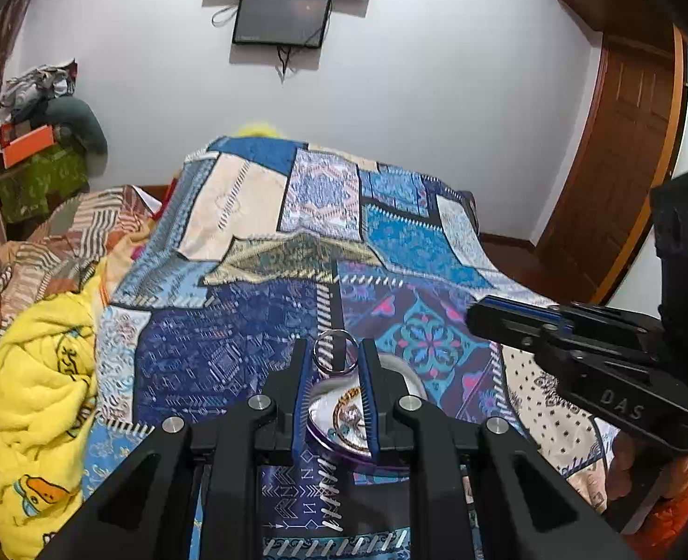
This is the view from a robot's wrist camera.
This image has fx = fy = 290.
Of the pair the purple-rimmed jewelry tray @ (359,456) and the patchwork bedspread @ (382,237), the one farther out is the patchwork bedspread.
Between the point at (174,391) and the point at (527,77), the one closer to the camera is the point at (174,391).
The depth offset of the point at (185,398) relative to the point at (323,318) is -0.079m.
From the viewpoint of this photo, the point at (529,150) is 1.487m away.
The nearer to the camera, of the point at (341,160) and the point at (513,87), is the point at (341,160).
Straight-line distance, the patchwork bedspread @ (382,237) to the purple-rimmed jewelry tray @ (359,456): 0.492m.
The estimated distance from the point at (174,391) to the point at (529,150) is 2.127m.
